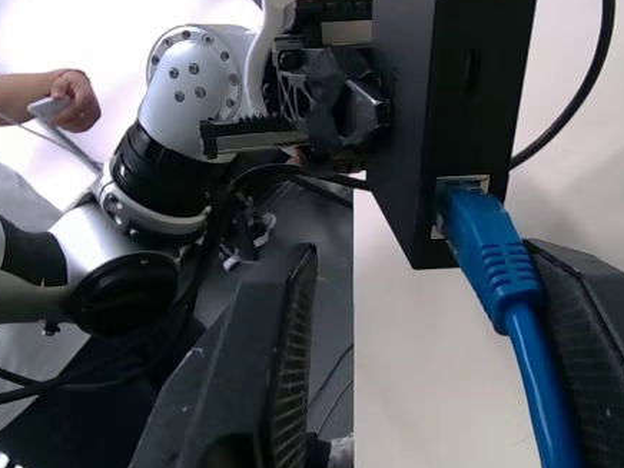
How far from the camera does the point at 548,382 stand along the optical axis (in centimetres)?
7.2

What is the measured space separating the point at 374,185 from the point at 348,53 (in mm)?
37

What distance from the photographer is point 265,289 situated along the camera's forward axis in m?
0.076

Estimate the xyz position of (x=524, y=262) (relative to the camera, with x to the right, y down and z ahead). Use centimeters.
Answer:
(3.3, 0.4, 8.6)

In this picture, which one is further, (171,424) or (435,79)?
(435,79)

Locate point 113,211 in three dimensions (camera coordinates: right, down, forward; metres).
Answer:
(-0.109, -0.013, 0.321)

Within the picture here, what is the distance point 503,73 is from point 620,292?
0.059 metres

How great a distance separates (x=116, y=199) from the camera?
0.316m

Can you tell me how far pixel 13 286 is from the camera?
30.6 cm

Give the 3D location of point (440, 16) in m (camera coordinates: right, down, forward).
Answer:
(0.024, -0.042, 0.104)

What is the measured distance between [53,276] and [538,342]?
0.297m

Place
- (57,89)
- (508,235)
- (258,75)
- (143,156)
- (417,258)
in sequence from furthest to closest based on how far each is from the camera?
(57,89), (143,156), (258,75), (417,258), (508,235)

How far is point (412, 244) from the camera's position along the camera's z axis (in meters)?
0.130

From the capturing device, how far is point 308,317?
8.5cm

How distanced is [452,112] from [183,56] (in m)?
0.193

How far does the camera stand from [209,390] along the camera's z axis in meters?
0.065

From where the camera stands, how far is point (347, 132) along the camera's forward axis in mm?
152

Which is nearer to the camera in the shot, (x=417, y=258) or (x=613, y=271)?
(x=613, y=271)

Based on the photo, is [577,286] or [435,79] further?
[435,79]

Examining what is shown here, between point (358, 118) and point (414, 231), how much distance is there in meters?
0.034

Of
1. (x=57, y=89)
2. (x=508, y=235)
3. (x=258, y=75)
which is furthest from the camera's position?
(x=57, y=89)

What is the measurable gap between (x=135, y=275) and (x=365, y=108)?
0.228 metres

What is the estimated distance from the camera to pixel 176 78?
0.911ft
